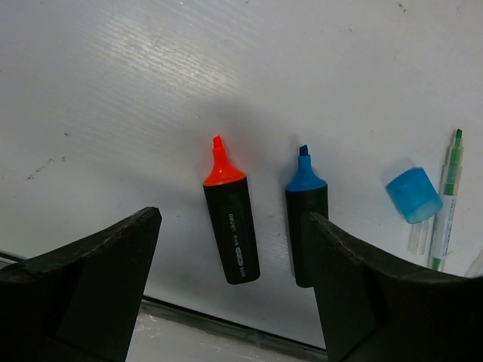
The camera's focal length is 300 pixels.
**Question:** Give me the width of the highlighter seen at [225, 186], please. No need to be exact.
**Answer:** Around 3 centimetres

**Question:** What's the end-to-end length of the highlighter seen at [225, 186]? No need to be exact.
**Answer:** Around 10 centimetres

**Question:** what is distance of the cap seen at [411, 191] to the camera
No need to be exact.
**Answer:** Around 20 centimetres

